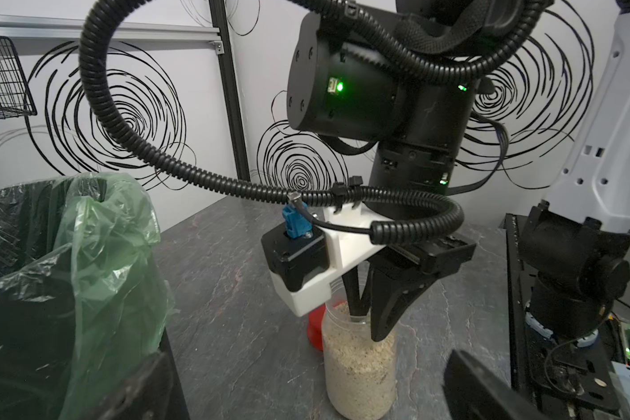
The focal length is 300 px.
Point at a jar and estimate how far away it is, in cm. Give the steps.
Position in the image: (358, 359)
Opposite edges: (323, 351), (395, 351)
Apparent size = 395 - 323 = 72 px
Real size ≈ 6.8 cm
Distance from the camera = focal length · real size / apparent size = 300 · 6.8 / 72 = 28.3 cm
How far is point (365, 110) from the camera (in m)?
0.179
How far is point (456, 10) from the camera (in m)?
0.182
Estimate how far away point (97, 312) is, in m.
0.153
